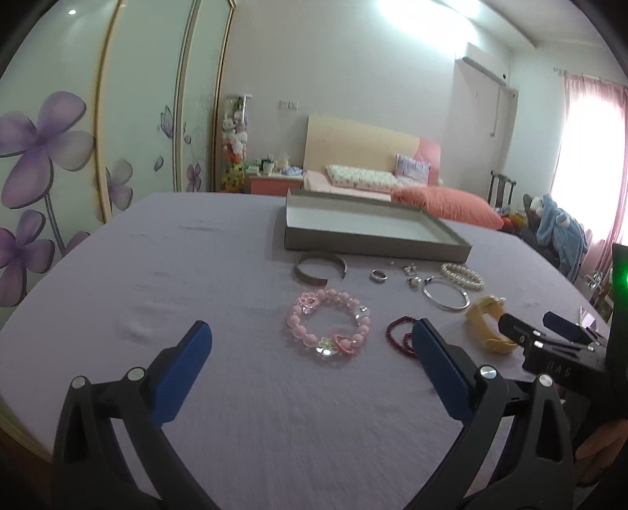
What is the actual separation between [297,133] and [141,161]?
1.561 meters

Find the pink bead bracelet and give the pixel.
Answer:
[329,327]

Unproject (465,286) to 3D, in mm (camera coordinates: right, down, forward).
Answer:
(232, 46, 312)

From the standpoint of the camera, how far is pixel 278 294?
255 millimetres

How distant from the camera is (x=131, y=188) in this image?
2.822 feet

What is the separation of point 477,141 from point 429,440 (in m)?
3.280

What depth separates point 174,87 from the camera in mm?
1009

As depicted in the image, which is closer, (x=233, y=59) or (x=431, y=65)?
(x=233, y=59)

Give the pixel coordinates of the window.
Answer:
(588, 164)

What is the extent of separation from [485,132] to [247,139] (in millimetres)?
2851

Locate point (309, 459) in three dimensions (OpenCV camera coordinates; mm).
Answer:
(-2, 130, 112)

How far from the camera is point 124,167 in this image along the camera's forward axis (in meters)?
0.766

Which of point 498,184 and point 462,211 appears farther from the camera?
point 498,184

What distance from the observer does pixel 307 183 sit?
6.387ft

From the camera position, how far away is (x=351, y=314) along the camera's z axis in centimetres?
24.3

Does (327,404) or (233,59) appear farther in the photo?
(233,59)

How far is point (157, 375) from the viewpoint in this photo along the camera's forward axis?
61mm

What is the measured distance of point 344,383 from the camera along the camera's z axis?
0.169 metres

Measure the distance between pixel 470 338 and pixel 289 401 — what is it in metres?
0.208
